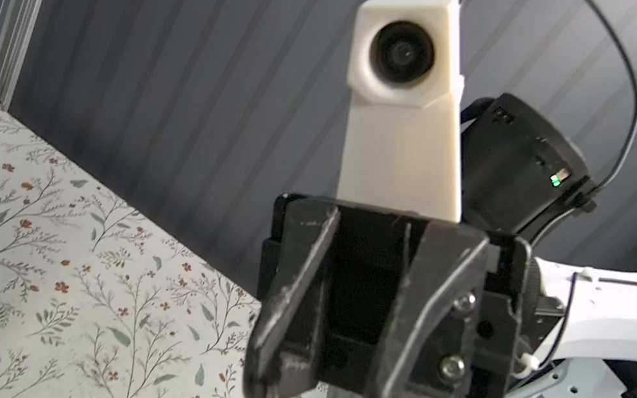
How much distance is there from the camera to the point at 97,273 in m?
0.554

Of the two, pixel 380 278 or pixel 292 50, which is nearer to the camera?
pixel 380 278

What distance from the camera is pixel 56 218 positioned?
0.574m

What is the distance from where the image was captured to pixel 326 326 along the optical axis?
6.87 inches

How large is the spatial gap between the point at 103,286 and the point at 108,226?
0.114m

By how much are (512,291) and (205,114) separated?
0.591 meters

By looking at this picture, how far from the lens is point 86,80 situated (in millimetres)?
693

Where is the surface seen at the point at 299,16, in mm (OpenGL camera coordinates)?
(-31, 244, -617)

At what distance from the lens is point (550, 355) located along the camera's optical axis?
0.310 m

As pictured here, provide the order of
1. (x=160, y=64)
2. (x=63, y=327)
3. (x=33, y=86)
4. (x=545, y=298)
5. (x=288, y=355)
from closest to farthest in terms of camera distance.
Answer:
(x=288, y=355), (x=545, y=298), (x=63, y=327), (x=160, y=64), (x=33, y=86)

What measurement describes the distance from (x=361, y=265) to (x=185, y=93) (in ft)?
1.915

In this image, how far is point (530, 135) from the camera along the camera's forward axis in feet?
0.770

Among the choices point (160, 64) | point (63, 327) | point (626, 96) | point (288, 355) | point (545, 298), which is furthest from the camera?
point (160, 64)

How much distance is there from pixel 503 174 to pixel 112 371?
0.447 m

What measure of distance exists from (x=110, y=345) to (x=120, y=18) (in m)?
0.462

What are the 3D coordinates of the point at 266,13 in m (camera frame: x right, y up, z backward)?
(-0.078, 0.251, -0.621)

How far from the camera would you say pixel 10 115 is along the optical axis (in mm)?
663

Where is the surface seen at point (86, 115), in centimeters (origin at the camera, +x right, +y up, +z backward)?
(-40.5, 13.6, -71.3)

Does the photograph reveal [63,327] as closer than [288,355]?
No

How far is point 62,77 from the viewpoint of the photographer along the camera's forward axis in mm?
697

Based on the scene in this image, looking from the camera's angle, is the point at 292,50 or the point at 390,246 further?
the point at 292,50

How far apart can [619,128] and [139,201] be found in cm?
73.3

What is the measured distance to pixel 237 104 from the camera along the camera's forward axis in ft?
2.200
